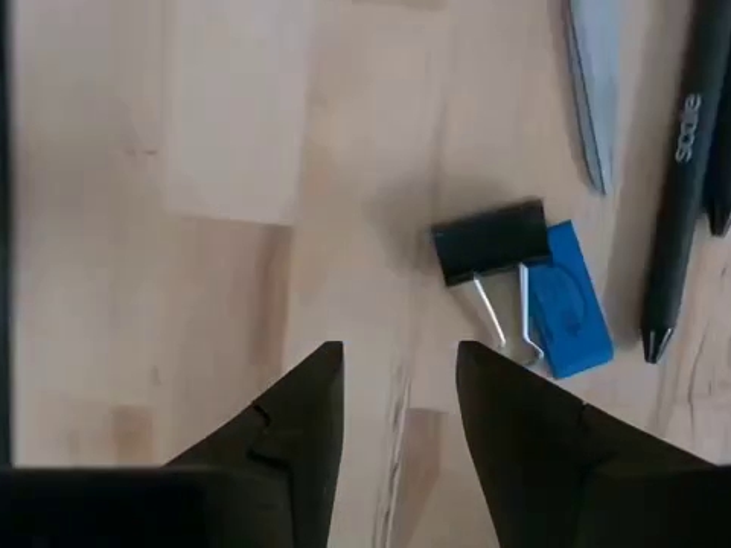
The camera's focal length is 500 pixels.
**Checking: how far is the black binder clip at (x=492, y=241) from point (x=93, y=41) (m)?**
0.136 m or so.

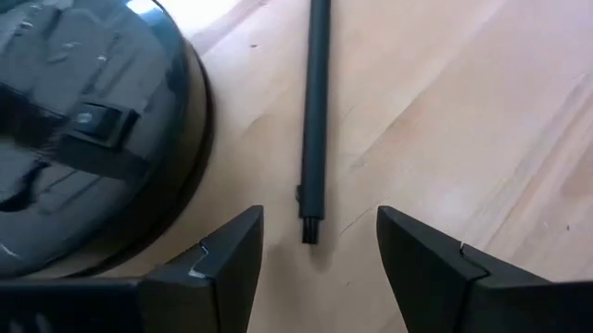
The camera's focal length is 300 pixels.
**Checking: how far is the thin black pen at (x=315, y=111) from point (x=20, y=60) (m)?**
0.108 m or so.

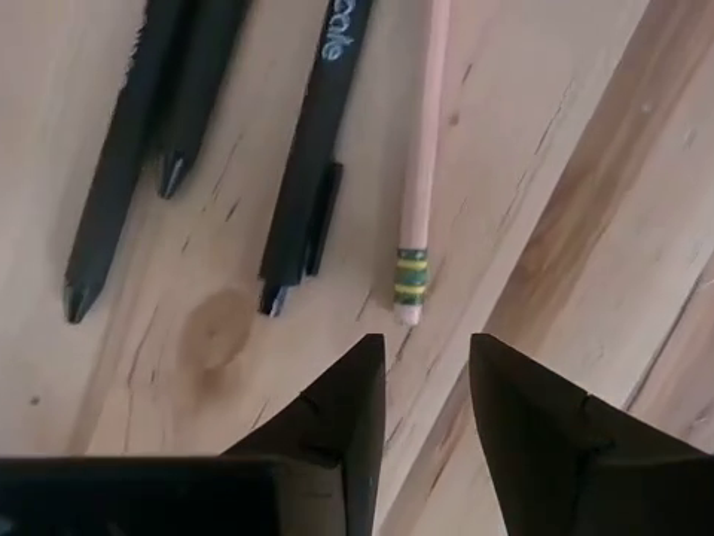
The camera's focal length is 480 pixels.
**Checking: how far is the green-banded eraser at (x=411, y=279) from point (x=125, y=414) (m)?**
0.095 m or so.

